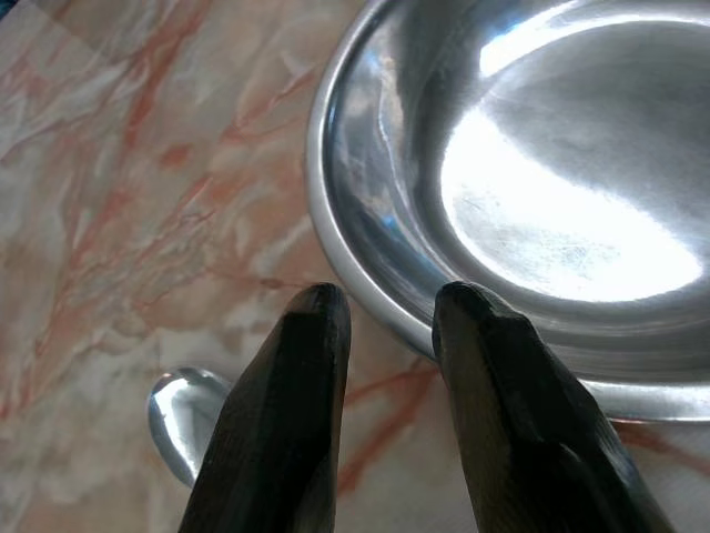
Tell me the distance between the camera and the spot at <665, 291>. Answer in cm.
12.4
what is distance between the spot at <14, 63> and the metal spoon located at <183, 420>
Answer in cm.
52.9
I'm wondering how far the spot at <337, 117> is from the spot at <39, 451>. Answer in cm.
23.0
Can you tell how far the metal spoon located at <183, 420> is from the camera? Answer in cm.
16.7
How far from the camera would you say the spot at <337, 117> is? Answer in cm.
16.5
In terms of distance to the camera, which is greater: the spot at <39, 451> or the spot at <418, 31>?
spot at <39, 451>
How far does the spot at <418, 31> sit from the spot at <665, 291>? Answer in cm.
12.4
